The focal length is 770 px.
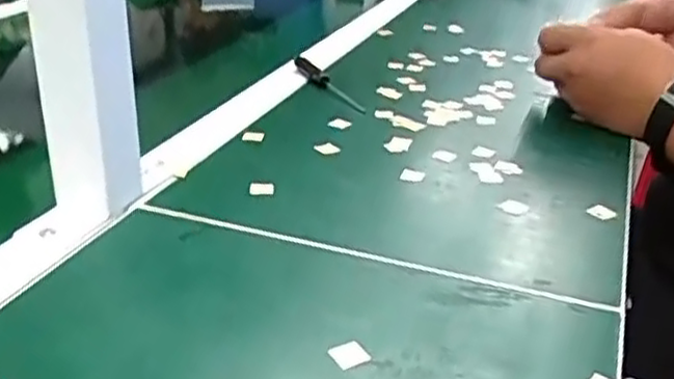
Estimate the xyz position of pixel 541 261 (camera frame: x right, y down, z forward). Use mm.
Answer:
(120, 42, 456)

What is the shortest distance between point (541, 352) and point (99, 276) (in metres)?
0.233

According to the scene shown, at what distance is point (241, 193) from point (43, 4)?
17.3cm

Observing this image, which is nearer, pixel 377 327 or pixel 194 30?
pixel 377 327

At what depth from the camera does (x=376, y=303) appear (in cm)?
40.3

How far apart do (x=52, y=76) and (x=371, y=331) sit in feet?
0.767

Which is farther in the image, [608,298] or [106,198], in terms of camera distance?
[106,198]

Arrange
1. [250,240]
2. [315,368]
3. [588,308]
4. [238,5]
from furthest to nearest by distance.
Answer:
[238,5]
[250,240]
[588,308]
[315,368]

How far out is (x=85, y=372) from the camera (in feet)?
1.140

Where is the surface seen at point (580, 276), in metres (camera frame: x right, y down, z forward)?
(0.138, 0.050, 0.441)

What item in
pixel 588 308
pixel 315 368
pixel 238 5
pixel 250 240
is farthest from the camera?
pixel 238 5

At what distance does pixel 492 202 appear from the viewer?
0.528m

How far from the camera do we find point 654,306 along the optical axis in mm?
650

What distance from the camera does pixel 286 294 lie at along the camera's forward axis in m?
0.411

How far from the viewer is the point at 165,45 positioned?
1.844 m

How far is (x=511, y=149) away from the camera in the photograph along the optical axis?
2.028 feet

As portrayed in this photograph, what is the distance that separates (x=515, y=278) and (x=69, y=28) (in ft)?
0.933

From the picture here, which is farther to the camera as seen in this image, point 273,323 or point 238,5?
point 238,5

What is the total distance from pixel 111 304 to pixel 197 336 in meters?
0.053

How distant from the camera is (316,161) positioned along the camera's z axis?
0.570m

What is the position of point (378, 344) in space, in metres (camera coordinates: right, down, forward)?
(0.020, 0.075, 0.374)

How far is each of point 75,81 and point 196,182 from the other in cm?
12.2

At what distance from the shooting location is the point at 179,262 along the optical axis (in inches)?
17.14
